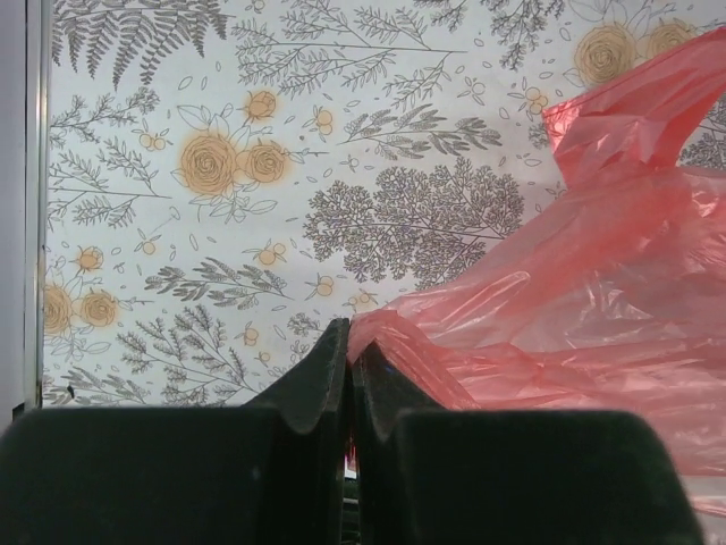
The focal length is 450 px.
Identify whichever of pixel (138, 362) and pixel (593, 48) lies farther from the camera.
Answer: I'd go with pixel (138, 362).
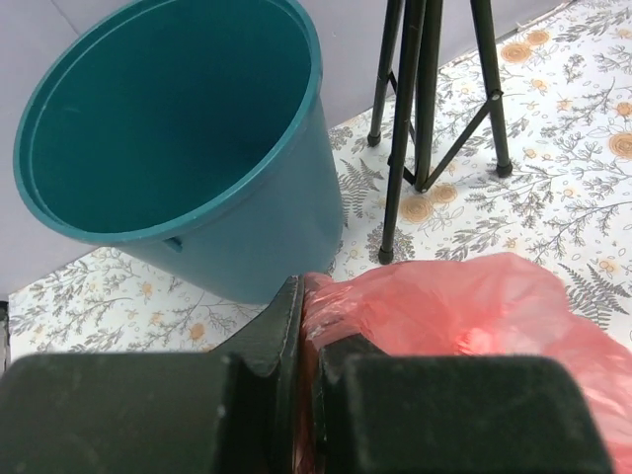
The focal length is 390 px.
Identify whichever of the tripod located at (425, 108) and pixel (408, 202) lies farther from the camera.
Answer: I'd go with pixel (408, 202).
